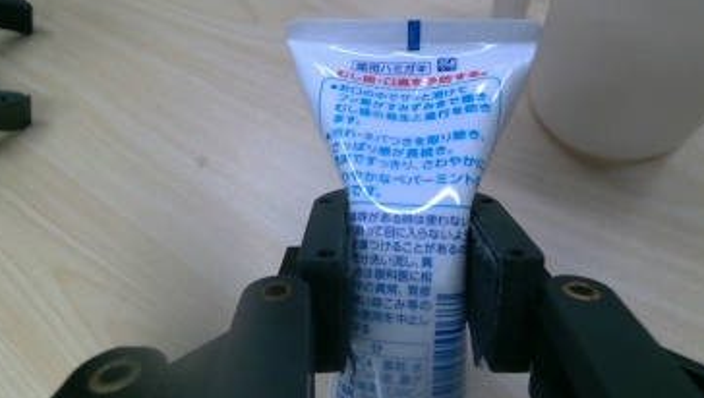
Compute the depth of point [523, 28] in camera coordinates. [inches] 3.3 in.
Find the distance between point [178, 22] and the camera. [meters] 0.259 m.
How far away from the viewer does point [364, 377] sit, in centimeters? 8.8 cm.
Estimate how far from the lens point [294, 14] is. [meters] 0.243 m.
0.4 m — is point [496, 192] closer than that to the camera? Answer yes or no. Yes.
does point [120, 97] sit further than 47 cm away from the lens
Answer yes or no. No.
